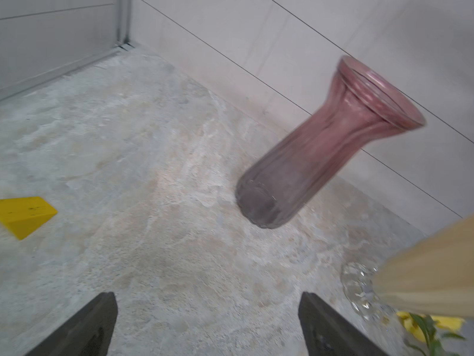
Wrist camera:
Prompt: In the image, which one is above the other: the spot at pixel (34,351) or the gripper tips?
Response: the gripper tips

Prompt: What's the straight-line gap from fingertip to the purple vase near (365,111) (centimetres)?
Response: 19.7 cm

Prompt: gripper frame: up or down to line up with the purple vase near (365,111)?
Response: up

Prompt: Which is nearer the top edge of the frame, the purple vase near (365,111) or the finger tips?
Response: the purple vase near (365,111)

